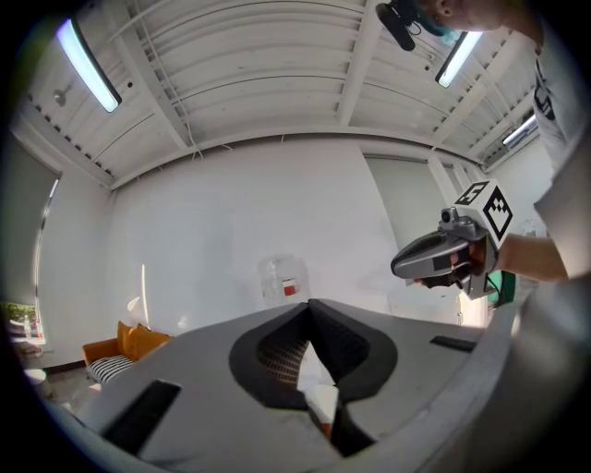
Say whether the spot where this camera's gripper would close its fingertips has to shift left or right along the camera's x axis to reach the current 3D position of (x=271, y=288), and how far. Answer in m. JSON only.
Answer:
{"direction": "left", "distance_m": 0.201}

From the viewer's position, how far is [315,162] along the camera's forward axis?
1413mm

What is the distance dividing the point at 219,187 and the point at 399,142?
8.240ft

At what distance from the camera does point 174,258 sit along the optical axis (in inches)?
41.97

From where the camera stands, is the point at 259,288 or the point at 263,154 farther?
the point at 263,154

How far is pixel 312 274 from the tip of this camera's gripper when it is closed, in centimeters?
102.6

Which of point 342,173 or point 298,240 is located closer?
point 298,240

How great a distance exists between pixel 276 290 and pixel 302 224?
24.16 inches

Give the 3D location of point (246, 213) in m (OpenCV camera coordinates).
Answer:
(-0.518, -0.173, 1.217)

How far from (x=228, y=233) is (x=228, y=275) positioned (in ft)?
1.223

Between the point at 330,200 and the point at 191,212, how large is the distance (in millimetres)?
1405

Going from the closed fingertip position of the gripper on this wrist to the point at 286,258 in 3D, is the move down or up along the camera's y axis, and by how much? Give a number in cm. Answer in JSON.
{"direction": "down", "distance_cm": 11.0}

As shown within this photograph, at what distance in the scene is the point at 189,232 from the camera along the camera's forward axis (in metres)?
1.147

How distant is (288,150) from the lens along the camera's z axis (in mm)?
1447

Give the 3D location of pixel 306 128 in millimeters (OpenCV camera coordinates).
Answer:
(37, -1177, 1367)

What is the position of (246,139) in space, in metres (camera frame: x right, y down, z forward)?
(-0.648, -1.073, 1.356)

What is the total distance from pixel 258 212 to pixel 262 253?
0.383 metres

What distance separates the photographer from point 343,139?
5.115ft

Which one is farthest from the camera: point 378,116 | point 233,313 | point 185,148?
point 378,116

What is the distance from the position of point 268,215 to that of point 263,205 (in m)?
0.115

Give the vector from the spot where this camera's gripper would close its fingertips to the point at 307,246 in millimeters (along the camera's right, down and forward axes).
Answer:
(36, 59, 1047)

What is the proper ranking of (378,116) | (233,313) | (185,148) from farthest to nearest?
1. (378,116)
2. (185,148)
3. (233,313)

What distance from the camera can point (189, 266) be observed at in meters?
1.056

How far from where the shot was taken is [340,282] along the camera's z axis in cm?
108.3

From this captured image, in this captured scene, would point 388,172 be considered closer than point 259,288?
No

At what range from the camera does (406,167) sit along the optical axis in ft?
5.540

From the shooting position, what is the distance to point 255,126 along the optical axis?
4.346 feet
